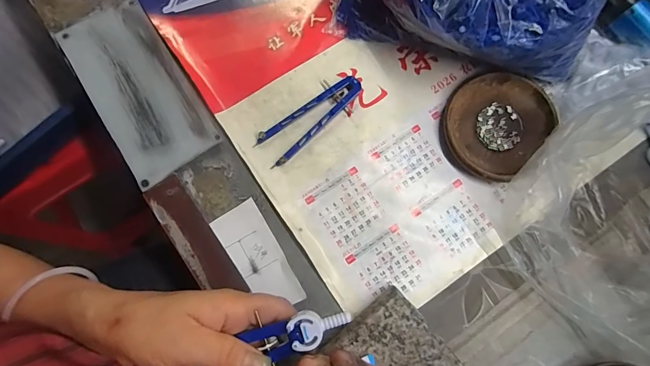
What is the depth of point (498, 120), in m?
0.360
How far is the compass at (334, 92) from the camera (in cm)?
37.2
